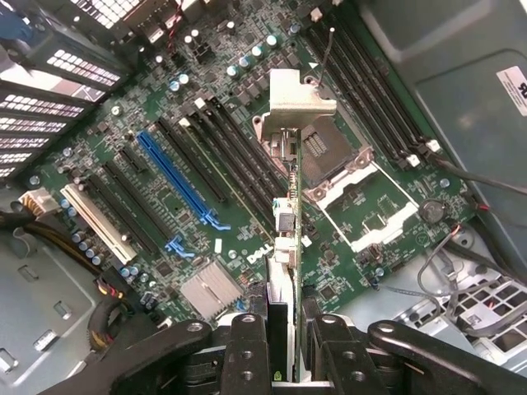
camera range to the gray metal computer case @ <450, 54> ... 0.208 m
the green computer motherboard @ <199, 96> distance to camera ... 0.280 m
